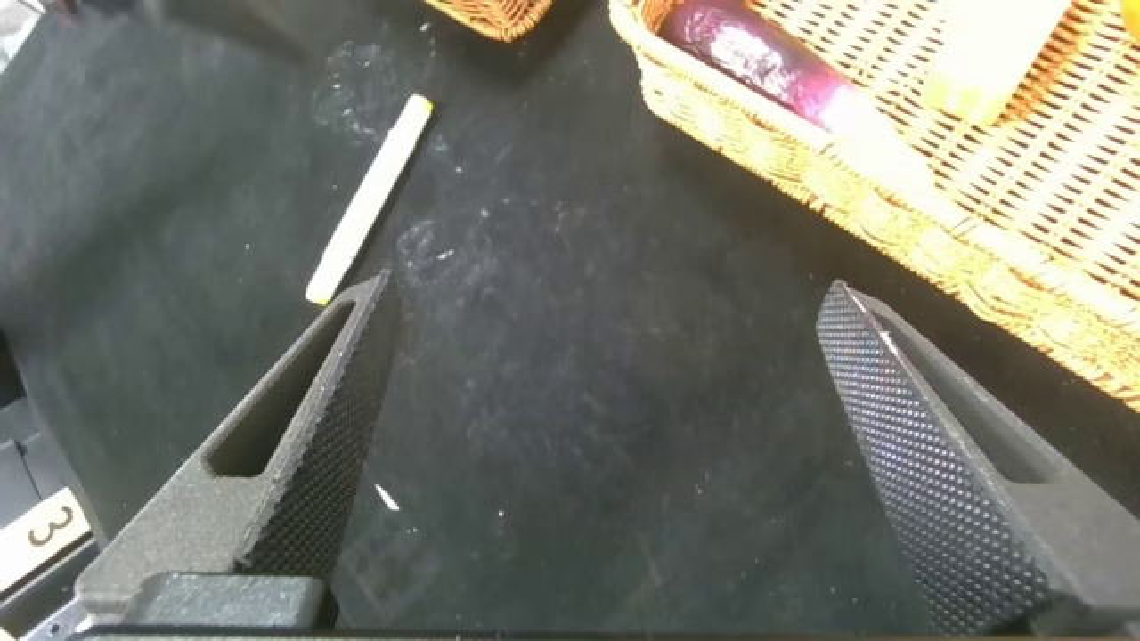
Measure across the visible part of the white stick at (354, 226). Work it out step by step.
Actual span ~ 15.4 cm
Endpoints: (314, 301), (424, 99)
Apparent span = sqrt((424 - 314)**2 + (301 - 99)**2) = 230 px
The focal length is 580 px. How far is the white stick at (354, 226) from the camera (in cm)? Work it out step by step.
Depth = focal length * actual span / apparent span = 580 * 15.4 / 230 = 38.8 cm
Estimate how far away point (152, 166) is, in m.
0.492
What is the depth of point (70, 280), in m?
0.497
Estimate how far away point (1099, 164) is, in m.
0.243
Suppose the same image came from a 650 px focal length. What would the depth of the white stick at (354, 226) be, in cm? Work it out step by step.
Depth = focal length * actual span / apparent span = 650 * 15.4 / 230 = 43.5 cm
